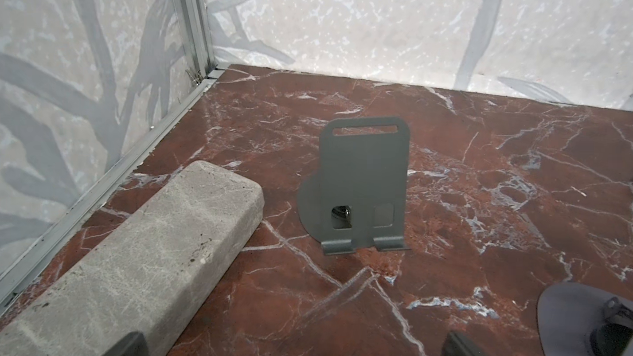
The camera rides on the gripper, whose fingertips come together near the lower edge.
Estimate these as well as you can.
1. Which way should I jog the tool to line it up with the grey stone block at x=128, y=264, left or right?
I'm going with left.
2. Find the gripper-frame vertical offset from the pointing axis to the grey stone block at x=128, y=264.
The TCP, moving up or down in gripper coordinates to center on the grey stone block at x=128, y=264, needs to go 31 millimetres down.
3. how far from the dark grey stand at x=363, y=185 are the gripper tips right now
The fingertips are 122 millimetres from the dark grey stand at x=363, y=185.
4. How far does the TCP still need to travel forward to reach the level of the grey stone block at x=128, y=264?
73 millimetres.
